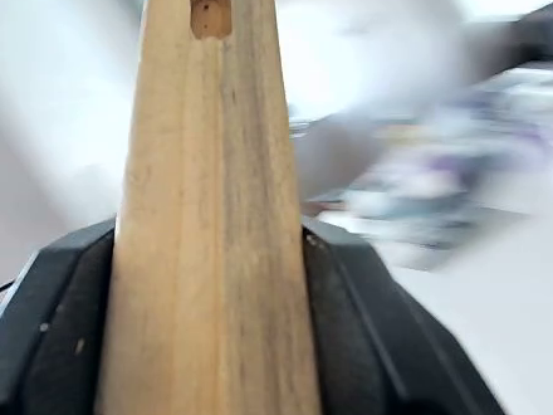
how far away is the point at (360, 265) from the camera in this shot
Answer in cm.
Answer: 7.0
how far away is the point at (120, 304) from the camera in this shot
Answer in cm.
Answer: 7.0
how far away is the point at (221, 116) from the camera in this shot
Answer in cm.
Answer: 8.5
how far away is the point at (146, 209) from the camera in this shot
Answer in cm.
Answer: 7.7
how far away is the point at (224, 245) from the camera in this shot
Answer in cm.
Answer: 7.5
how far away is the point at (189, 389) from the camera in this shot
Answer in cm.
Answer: 6.5
